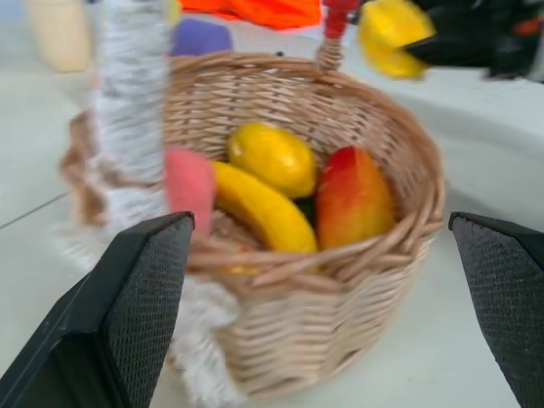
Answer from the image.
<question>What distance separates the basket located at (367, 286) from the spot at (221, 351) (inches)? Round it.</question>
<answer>3 inches</answer>
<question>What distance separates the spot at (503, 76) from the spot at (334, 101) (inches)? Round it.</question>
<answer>4 inches</answer>
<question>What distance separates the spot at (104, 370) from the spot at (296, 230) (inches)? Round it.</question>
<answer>7 inches</answer>
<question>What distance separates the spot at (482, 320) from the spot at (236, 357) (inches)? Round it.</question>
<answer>4 inches</answer>
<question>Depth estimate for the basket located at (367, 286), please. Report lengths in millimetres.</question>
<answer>159 millimetres</answer>
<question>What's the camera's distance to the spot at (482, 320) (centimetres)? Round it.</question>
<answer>9 centimetres</answer>
